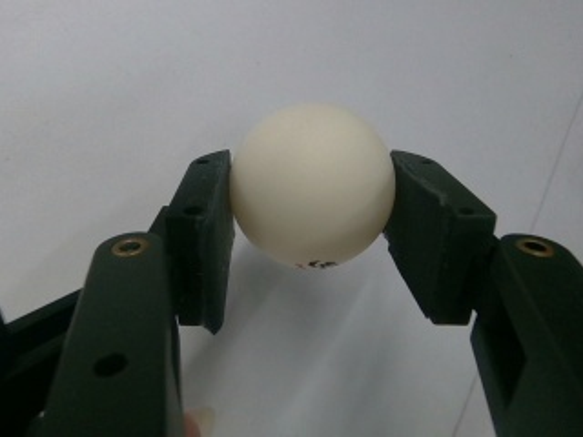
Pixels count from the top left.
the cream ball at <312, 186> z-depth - 0.079 metres
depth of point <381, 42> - 0.202 metres
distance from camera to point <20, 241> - 0.118 metres
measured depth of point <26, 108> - 0.140 metres
